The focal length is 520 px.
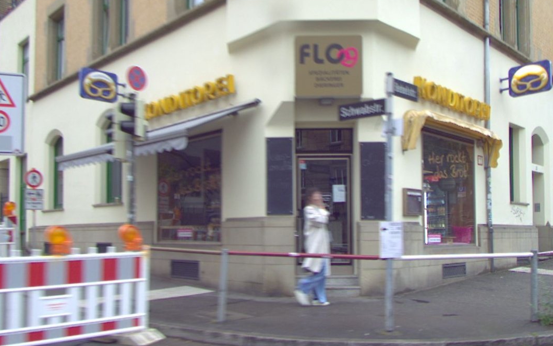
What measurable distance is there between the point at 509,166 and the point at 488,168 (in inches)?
35.9

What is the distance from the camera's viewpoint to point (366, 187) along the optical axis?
29.2 ft

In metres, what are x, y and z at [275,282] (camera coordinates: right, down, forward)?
(-0.02, 1.78, 8.66)

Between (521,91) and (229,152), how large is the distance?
720 centimetres

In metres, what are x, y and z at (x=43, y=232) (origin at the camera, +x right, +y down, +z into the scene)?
(-7.14, 1.75, 15.54)

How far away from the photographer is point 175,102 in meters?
10.7

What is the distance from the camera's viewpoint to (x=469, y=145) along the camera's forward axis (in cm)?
1155

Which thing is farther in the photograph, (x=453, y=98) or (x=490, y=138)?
(x=490, y=138)

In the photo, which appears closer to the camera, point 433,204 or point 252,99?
point 252,99

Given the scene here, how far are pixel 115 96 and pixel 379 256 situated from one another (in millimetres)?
8433

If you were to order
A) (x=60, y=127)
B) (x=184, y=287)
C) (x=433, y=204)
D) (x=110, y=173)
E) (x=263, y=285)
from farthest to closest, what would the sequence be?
(x=60, y=127) > (x=110, y=173) > (x=433, y=204) > (x=184, y=287) > (x=263, y=285)

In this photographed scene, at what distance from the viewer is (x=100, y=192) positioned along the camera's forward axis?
44.1 ft

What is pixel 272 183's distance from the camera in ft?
29.2

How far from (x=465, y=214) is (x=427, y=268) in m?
2.56

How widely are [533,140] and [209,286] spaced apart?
31.1ft

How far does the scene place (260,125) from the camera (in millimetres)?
9137

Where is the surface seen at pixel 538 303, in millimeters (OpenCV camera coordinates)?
(3903, 1878, 7785)

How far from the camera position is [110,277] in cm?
576

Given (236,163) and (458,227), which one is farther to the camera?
(458,227)

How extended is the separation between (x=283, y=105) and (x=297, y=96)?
1.31 feet

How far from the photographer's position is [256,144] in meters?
9.18

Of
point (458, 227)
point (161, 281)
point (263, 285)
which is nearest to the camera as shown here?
point (263, 285)

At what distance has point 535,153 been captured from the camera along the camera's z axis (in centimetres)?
1524
